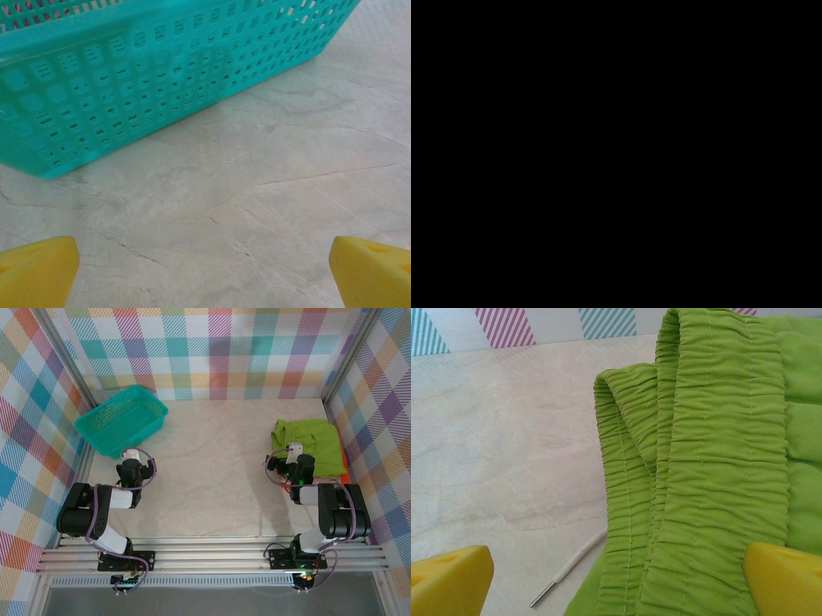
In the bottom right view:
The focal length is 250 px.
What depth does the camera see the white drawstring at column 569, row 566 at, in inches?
I'd say 6.8 inches.
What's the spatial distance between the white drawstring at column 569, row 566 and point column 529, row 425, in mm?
About 174 millimeters, straight-line.
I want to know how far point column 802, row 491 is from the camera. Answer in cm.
Approximately 9.3 centimeters.
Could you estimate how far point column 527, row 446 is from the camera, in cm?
It's 26.2 centimeters away.
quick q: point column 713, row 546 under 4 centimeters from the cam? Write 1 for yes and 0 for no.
0
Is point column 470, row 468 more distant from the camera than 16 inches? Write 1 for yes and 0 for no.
0
